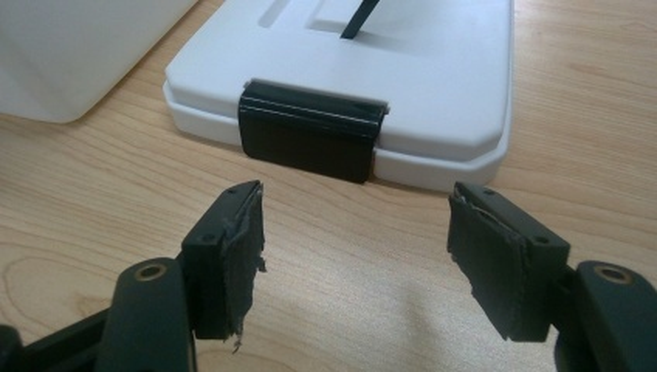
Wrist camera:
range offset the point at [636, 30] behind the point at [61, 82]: 0.047 m
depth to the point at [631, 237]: 0.142 m
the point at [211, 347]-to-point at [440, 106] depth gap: 0.025 m
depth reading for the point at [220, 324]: 0.071 m
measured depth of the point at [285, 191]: 0.163 m
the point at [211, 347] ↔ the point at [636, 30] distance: 0.312 m
